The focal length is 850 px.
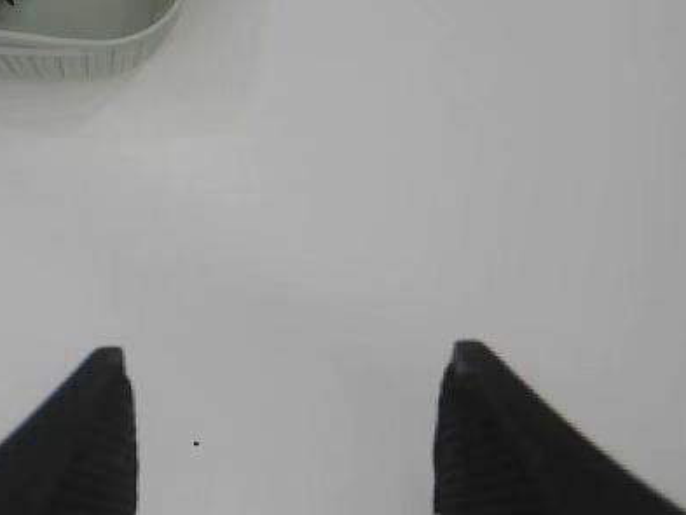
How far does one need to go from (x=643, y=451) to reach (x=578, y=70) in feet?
0.672

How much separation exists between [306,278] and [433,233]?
0.236ft

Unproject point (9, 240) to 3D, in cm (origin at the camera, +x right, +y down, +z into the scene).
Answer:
(-15.9, -0.8, 40.3)

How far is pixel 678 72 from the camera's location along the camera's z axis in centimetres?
49.1

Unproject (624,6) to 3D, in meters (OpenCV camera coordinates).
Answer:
(0.159, -0.142, 0.487)

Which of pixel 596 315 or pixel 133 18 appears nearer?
pixel 133 18

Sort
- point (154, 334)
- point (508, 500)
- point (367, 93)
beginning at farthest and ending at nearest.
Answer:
1. point (367, 93)
2. point (154, 334)
3. point (508, 500)

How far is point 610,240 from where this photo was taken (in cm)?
47.3

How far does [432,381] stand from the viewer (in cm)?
44.3

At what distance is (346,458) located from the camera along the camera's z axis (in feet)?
1.412

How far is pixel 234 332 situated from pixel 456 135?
0.157 m

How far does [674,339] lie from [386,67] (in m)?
0.211

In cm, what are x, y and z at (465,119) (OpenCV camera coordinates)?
(6.6, -7.4, 46.0)

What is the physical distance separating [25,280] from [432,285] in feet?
0.663

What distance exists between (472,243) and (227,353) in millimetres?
140

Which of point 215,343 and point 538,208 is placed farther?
point 538,208

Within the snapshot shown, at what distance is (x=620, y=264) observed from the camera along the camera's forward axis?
1.551ft

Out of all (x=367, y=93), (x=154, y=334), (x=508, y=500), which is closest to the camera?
(x=508, y=500)

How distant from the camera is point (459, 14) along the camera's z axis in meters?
0.465

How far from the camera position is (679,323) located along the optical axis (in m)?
0.477

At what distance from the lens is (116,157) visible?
1.369 ft

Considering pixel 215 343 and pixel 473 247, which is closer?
pixel 215 343

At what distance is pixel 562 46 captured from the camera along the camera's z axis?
47.7 cm
